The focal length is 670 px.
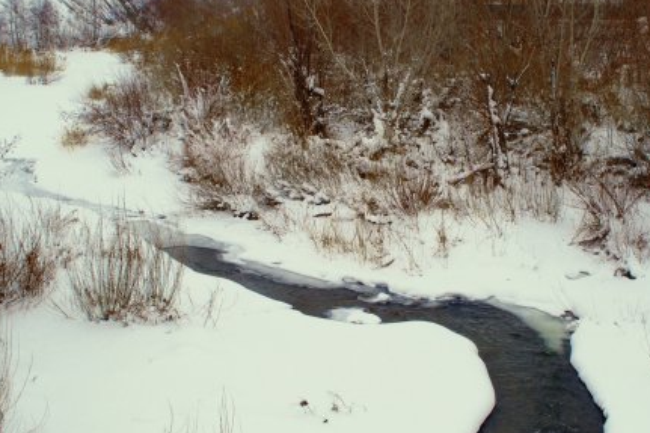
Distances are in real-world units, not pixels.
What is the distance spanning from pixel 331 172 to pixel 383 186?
4.86ft

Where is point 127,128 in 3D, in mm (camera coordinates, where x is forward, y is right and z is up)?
(19369, -5476, 2477)

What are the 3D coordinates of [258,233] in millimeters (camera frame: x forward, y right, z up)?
(13197, -1246, -306)

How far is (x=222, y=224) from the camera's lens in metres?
14.0

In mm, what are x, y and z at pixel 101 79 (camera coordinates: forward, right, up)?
(25876, -8264, 5168)

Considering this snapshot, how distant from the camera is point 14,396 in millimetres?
5913

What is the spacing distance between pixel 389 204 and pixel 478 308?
395cm

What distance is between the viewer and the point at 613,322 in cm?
819

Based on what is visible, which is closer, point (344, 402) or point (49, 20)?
point (344, 402)

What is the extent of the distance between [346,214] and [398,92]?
3.26m

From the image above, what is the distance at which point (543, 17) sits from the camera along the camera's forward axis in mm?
12554

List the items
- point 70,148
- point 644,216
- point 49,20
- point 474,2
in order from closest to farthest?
point 644,216 → point 474,2 → point 70,148 → point 49,20

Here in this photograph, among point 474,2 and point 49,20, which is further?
point 49,20

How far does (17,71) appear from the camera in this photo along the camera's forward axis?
29.2m

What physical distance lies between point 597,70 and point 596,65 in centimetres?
12

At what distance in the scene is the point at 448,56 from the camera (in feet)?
51.1

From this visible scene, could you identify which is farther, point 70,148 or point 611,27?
point 70,148

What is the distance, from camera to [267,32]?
17428 mm

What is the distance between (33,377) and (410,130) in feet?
36.9

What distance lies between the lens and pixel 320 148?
15.1 meters

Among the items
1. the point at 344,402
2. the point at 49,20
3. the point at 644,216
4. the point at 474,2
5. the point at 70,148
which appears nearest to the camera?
the point at 344,402

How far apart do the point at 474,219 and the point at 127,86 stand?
12.8m

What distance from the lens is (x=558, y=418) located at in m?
6.36
